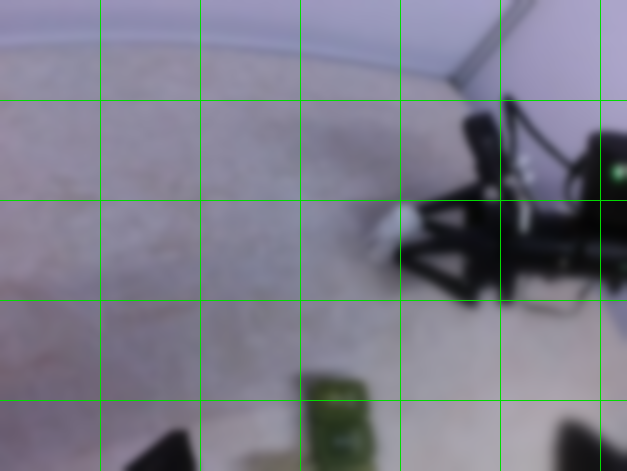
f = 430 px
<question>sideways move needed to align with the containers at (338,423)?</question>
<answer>2.2 cm left.</answer>
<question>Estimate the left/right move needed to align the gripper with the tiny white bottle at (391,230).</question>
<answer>1.8 cm right.</answer>
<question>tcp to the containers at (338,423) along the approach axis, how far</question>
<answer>Around 12.9 cm.</answer>
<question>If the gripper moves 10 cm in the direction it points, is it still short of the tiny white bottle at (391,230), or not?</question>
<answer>Yes.</answer>
